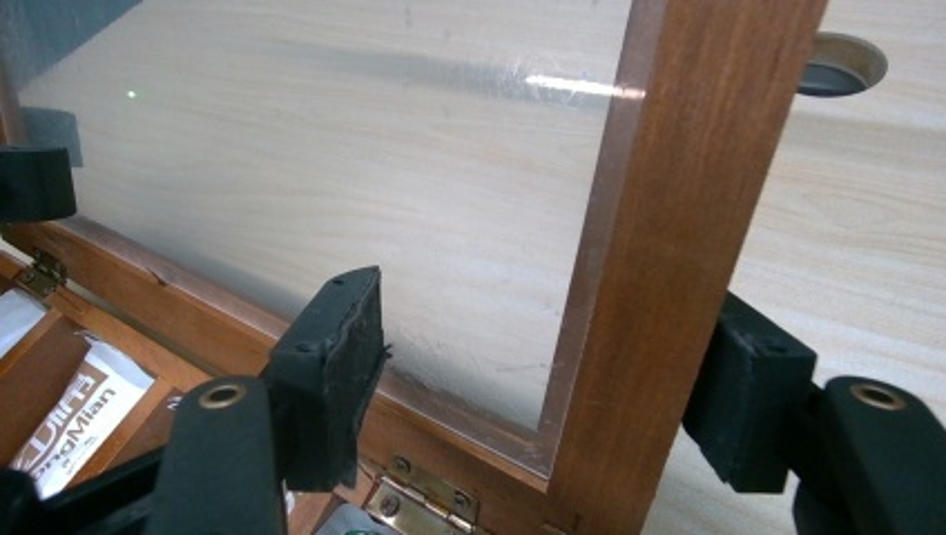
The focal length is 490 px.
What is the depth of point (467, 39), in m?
0.298
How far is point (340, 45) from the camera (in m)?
0.325
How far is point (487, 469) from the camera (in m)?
0.087
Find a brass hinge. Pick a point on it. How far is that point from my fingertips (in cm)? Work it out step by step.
Where the fingertips would meet: pixel (510, 304), depth ≈ 11.2 cm
Brass hinge: pixel (41, 277), depth ≈ 17.8 cm
Forward = object depth − fingertip depth = 17.8 − 11.2 = 6.6 cm
Right of the fingertips ≈ -16.8 cm
Down from the fingertips ≈ -0.5 cm
Total distance = √(forward² + right² + down²) = √(6.6² + (-16.8)² + (-0.5)²) = 18.1 cm
